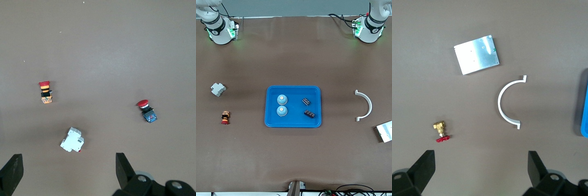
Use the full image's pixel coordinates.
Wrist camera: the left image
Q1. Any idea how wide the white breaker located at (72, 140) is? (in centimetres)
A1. 6.6

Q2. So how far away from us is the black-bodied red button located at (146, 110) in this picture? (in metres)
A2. 0.550

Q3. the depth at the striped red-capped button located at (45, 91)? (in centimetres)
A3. 55.4

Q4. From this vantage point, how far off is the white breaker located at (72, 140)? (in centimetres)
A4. 56.3

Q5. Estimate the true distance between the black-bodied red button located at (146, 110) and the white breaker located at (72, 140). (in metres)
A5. 0.282

